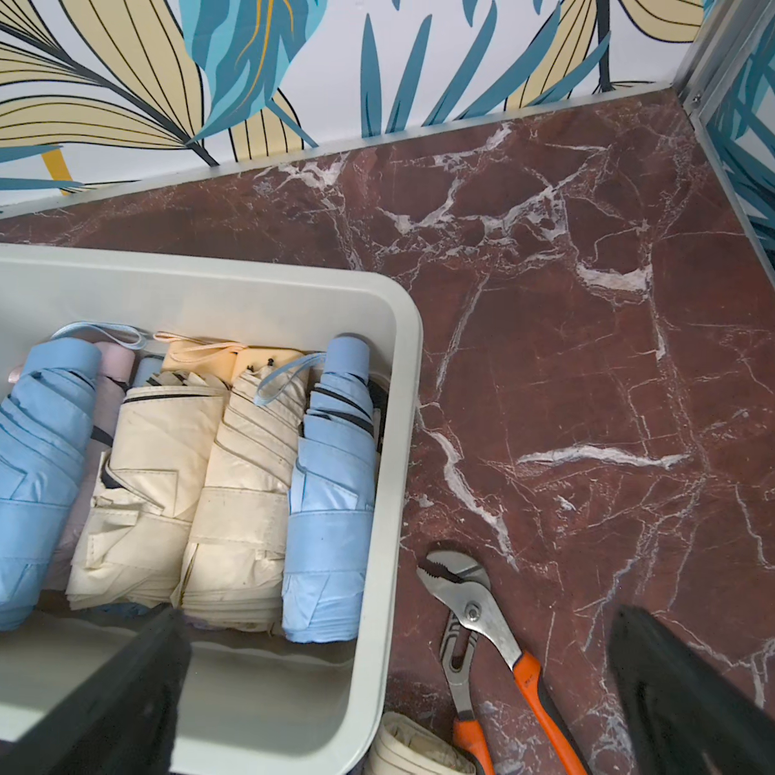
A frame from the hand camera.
Tell me the distance between the camera and the storage box @ (280, 706). Answer: 8.3 inches
Lining up with the storage box @ (280, 706) — what's the left/right and up/down move for the gripper? Answer: left: 2.3 inches, down: 5.4 inches
